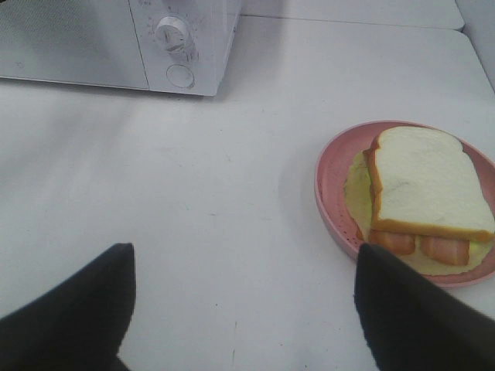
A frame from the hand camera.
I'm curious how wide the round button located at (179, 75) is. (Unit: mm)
35 mm.
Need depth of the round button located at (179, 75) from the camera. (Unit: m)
0.501 m.
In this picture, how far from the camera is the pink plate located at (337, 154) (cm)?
45.4 cm.
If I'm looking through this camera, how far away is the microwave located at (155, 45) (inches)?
18.6 in.
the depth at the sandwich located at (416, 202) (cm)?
37.4 cm.
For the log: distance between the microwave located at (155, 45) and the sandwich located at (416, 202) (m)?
0.343 m.
